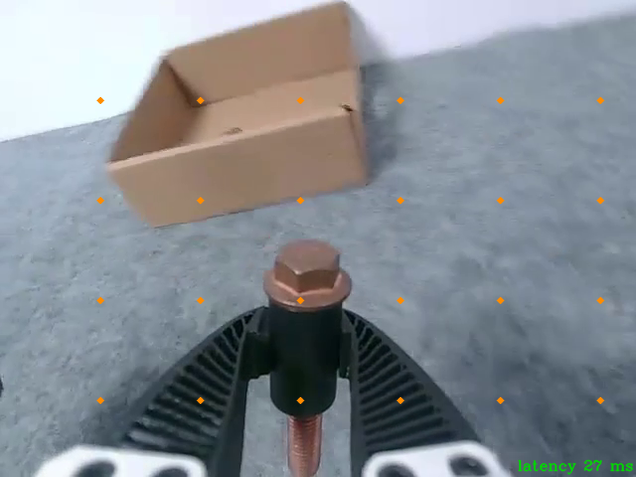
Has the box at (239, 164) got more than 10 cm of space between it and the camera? yes
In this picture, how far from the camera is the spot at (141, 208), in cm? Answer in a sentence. I'd say 35.6 cm.
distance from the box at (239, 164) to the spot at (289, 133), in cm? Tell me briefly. ~4.6 cm
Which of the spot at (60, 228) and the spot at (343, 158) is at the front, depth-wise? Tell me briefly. the spot at (343, 158)
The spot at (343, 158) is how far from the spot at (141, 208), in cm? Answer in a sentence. They're about 16.6 cm apart.
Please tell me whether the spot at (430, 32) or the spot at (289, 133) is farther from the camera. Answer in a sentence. The spot at (430, 32) is the more distant one.
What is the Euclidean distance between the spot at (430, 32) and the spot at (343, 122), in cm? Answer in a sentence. I get 20.4 cm.
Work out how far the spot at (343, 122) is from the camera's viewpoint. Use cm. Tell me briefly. Maybe 29.4 cm.
